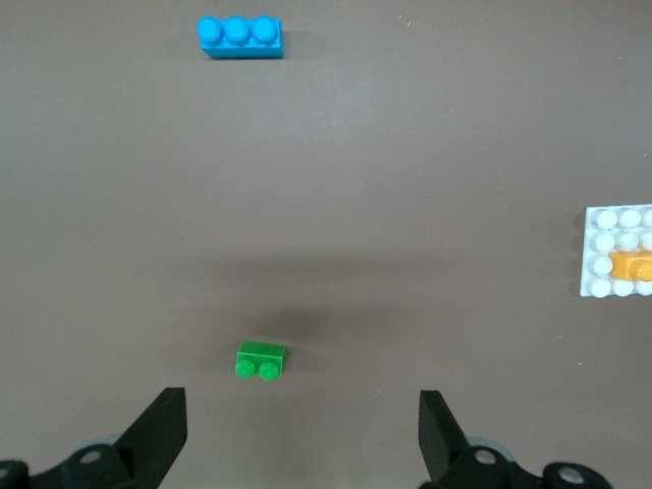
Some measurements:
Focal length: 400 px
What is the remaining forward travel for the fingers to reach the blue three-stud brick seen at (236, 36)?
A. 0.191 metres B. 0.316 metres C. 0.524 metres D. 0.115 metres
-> B. 0.316 metres
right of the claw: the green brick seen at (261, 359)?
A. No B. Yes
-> A. No
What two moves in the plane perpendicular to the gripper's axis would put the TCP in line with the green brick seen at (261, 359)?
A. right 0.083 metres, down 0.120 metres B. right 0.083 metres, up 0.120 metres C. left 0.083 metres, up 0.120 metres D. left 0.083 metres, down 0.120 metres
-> D. left 0.083 metres, down 0.120 metres
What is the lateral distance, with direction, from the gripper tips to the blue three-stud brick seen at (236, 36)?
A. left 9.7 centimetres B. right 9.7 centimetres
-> A. left 9.7 centimetres
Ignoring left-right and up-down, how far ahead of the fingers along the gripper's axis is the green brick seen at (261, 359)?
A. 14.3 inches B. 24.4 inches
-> A. 14.3 inches
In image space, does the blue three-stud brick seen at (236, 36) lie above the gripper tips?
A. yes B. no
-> A. yes
